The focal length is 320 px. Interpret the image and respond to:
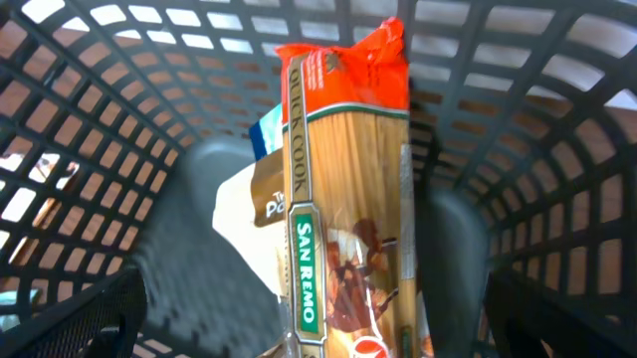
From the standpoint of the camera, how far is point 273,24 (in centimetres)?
21.7

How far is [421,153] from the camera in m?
0.294

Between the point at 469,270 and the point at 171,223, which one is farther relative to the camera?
the point at 171,223

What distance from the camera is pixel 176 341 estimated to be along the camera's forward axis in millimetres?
332

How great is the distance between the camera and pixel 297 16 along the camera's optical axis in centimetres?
20.6

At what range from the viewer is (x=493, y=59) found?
18.8 centimetres

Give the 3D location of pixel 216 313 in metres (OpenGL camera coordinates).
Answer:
(-0.104, -0.142, -0.336)

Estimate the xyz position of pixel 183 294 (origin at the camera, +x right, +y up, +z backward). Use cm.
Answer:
(-14.3, -12.7, -34.8)

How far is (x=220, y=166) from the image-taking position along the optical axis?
1.254 feet

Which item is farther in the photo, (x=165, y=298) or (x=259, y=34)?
(x=165, y=298)

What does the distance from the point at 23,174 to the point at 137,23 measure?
150mm

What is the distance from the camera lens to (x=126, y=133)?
32.0 centimetres

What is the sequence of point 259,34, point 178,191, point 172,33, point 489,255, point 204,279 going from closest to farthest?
point 259,34
point 172,33
point 489,255
point 204,279
point 178,191

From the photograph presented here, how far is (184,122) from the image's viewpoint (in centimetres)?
35.4

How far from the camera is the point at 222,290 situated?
1.122 ft

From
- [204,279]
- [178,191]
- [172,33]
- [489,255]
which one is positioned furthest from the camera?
[178,191]

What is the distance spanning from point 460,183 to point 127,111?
0.331m

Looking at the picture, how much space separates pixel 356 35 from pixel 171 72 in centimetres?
18.2

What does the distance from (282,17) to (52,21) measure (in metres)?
0.180

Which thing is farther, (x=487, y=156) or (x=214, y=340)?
(x=214, y=340)

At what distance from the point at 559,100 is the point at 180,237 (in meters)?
0.368

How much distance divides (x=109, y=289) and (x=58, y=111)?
258 millimetres

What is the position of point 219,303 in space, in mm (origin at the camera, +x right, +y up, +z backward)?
(-101, -133, -338)
